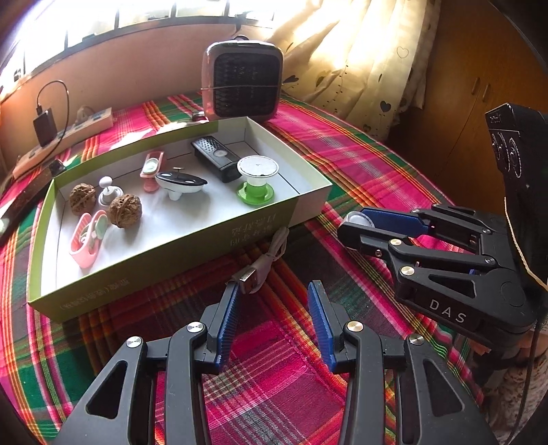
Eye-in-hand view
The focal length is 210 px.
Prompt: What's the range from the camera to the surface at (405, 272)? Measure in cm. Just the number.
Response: 8.5

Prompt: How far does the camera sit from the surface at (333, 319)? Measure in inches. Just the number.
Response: 3.3

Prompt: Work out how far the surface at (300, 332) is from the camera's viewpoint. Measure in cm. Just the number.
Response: 11.9

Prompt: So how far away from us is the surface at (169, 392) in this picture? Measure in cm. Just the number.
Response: 4.3

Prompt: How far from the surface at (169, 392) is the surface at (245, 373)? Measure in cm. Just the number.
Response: 6.6

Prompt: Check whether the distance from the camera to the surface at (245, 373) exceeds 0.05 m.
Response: Yes

